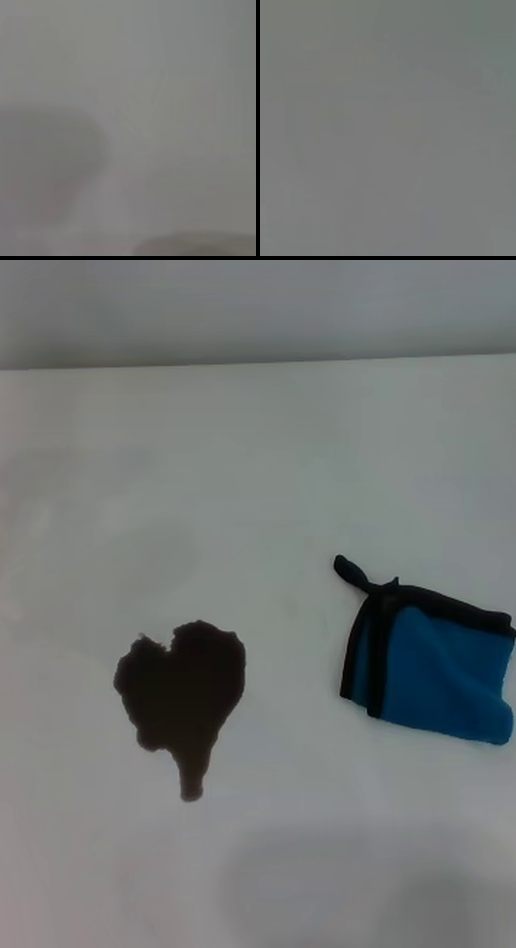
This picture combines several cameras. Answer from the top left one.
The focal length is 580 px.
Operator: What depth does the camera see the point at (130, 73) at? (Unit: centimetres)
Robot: approximately 30 cm
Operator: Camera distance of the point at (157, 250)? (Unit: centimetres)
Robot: approximately 27 cm
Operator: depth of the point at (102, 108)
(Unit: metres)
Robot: approximately 0.29 m
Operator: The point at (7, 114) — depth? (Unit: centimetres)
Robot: approximately 27 cm
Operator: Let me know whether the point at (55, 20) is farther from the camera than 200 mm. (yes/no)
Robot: yes
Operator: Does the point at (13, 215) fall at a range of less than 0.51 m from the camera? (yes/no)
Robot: yes
